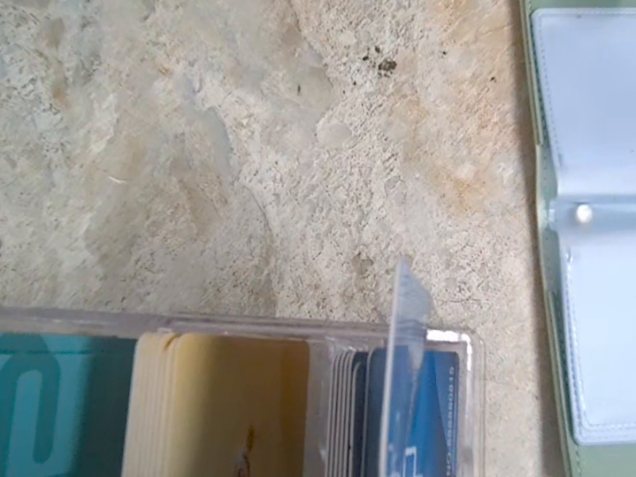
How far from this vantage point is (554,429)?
17.5 cm

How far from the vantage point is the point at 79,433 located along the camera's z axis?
0.399ft

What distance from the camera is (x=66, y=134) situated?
0.596ft

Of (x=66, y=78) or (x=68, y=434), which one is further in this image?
(x=66, y=78)

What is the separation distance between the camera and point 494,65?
19.1 cm

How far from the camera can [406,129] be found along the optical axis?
0.187 m

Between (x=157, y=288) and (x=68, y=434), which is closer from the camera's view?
(x=68, y=434)

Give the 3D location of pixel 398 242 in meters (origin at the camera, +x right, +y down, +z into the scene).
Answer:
(0.025, 0.001, 0.181)

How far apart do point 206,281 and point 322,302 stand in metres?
0.034

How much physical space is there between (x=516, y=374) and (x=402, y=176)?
0.067 meters

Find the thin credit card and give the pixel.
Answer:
(400,365)

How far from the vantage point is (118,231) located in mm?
178

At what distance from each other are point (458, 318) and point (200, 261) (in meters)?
0.079

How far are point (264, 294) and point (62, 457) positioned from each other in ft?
0.234

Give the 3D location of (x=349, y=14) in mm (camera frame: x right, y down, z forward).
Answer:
(11, -68, 191)

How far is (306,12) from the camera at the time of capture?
0.626 feet

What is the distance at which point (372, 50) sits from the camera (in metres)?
0.190
